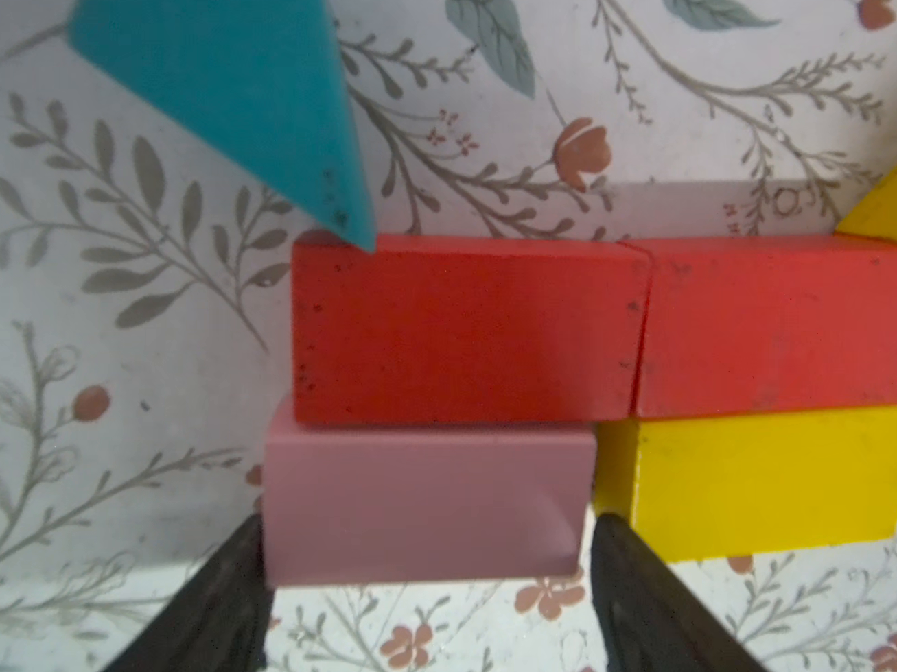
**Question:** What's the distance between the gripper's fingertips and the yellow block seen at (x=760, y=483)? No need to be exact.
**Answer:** It measures 3 in.

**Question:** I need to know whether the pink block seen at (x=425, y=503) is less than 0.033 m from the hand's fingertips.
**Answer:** yes

